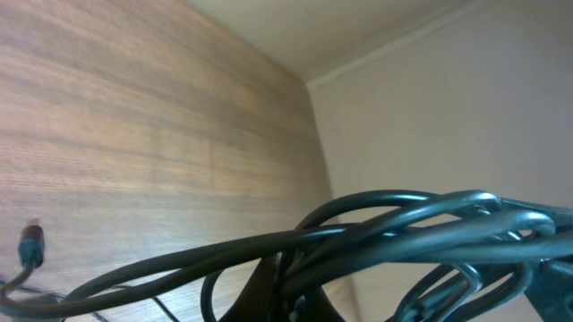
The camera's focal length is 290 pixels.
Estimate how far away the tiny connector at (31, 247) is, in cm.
27.1
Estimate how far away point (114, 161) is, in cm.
35.9
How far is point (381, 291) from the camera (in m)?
0.787
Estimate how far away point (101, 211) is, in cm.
33.0
